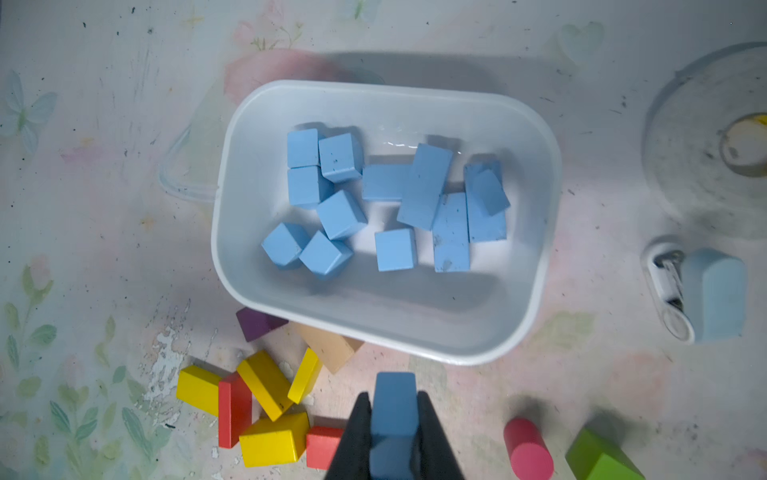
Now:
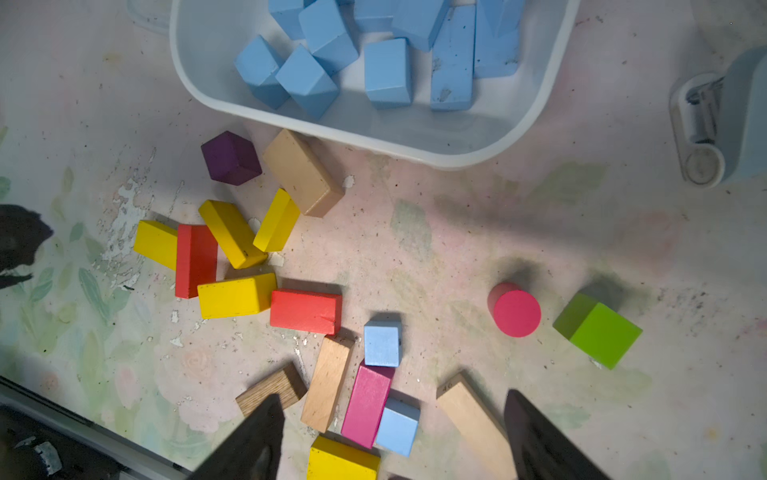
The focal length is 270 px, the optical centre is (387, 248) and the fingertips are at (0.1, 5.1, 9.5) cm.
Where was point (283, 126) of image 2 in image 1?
[314, 325]
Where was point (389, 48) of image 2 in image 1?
[396, 236]
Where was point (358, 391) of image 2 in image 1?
out of view
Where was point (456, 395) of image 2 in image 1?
out of view
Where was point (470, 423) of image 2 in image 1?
out of view
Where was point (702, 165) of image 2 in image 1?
[675, 324]
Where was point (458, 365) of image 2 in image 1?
out of view
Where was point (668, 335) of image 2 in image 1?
[670, 463]
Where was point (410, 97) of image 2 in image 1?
[415, 262]
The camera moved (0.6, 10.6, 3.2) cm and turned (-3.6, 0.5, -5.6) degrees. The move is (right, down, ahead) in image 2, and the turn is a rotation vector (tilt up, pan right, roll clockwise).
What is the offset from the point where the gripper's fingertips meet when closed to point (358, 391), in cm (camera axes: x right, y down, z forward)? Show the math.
Same point in image 1: out of view, so can't triangulate
Depth: about 21.9 cm
Right of the camera: about -2.3 cm
Down from the camera: about 10.8 cm
Offset = (right, down, depth) - fingertips = (-2.3, 10.8, 21.9) - (0.1, 5.1, 9.5) = (-2.4, 5.7, 12.4) cm
If I closed now, would that point be between the fingertips? no
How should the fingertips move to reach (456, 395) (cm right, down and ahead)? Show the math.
Same point in image 1: out of view, so can't triangulate
Depth: about 20.4 cm
Right of the camera: about 5.2 cm
Down from the camera: about 10.3 cm
Offset = (right, down, depth) - fingertips = (5.2, 10.3, 20.4) - (0.1, 5.1, 9.5) = (5.1, 5.2, 10.9) cm
If I closed now, would that point be between the fingertips? no
